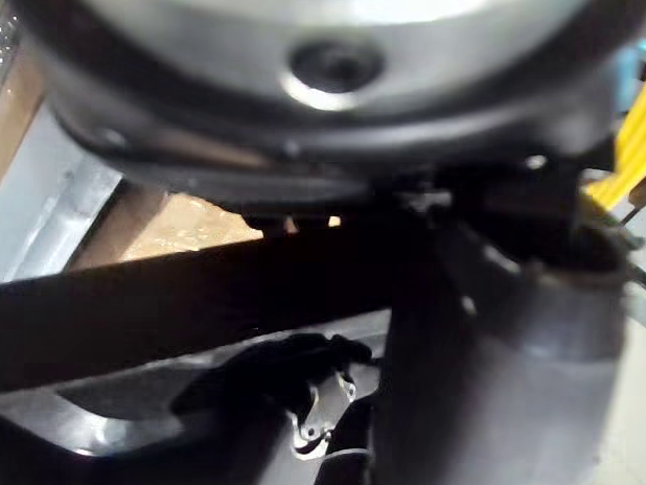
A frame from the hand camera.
- Estimate the distance from the camera to the surface at <405, 361>.
- 5.9 cm
- The surface at <143, 223>: more than 10 cm from the lens or not?
- yes
- Tell me if the surface at <286, 322> is farther away than the surface at <193, 41>.
- yes
- Estimate the true distance between the surface at <405, 361> and the surface at <202, 277>.
- 5.2 cm
- I need to know if the surface at <278, 476> is closer than 17 cm to the camera.
- yes
